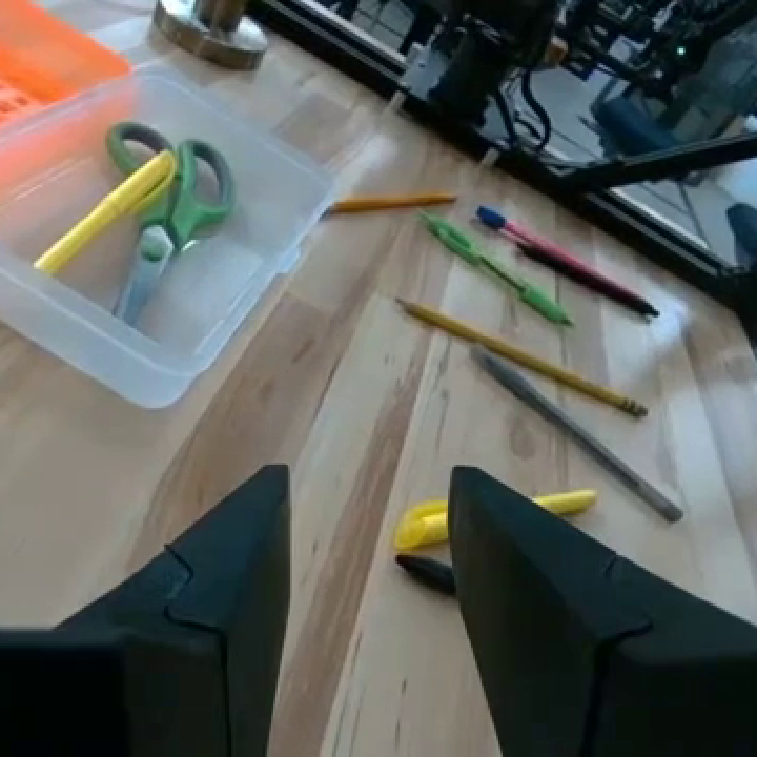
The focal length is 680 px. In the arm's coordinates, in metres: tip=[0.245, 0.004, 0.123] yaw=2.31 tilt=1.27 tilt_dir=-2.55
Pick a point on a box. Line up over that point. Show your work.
Box: pixel (114, 257)
Where the gripper would land: below the picture
Error right in the picture ≈ -0.065 m
Error up in the picture ≈ 0.216 m
Picture right, in the arm's axes = (cos(yaw), sin(yaw)) = (cos(2.31), sin(2.31)) = (-0.674, 0.739)
Picture up, in the arm's axes = (-sin(yaw), cos(yaw)) = (-0.739, -0.674)
Move = error right * picture right + error up * picture up = -0.065 * (-0.674, 0.739) + 0.216 * (-0.739, -0.674) = (-0.116, -0.194) m
Target = tip + move = (0.245, 0.004) + (-0.116, -0.194) = (0.129, -0.190) m
Distance to move = sqrt((-0.116)^2 + (-0.194)^2) = 0.226 m
Lined up already (within 0.02 m)? 0.226 >= 0.02, so no
